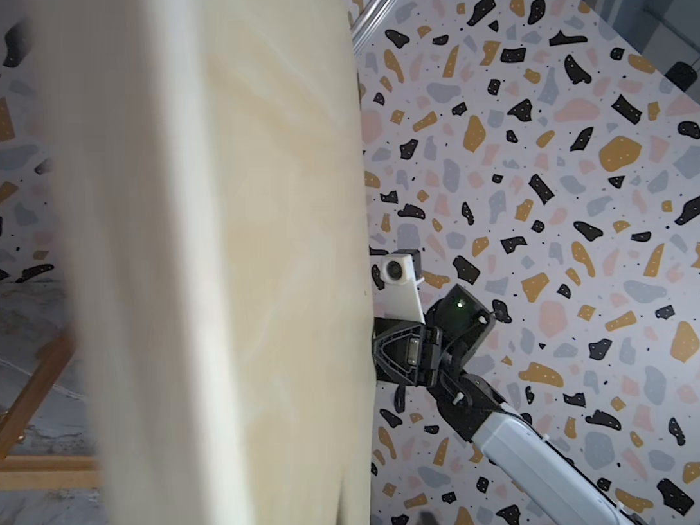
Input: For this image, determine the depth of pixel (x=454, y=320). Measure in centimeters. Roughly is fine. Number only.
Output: 52
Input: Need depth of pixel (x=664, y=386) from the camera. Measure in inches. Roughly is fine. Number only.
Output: 27
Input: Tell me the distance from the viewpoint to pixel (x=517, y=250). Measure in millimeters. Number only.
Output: 790
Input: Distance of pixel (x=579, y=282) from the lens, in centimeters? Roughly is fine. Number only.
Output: 75
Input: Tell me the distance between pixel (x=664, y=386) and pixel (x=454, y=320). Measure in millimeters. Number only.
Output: 453
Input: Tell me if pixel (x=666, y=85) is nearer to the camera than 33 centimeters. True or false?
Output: false
